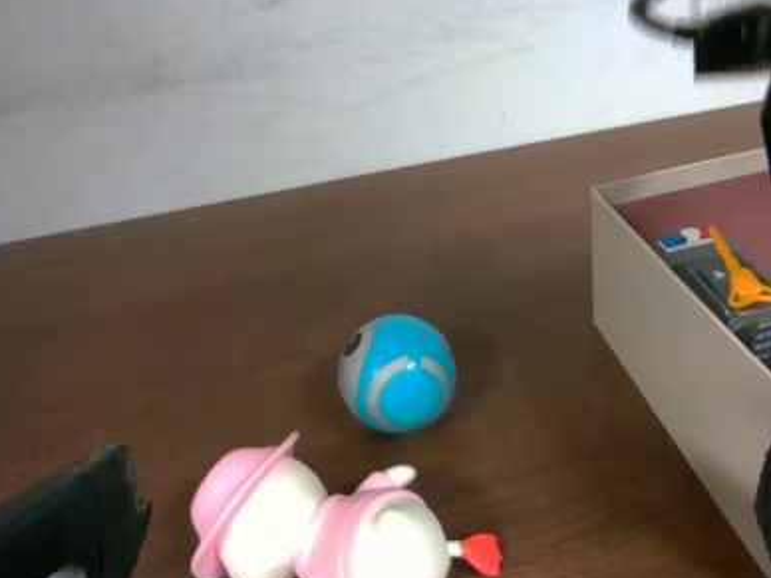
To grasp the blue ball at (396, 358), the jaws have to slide left.
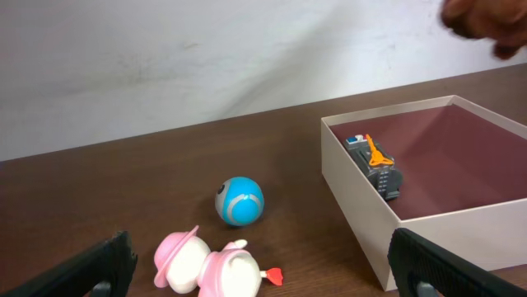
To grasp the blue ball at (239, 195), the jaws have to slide left.
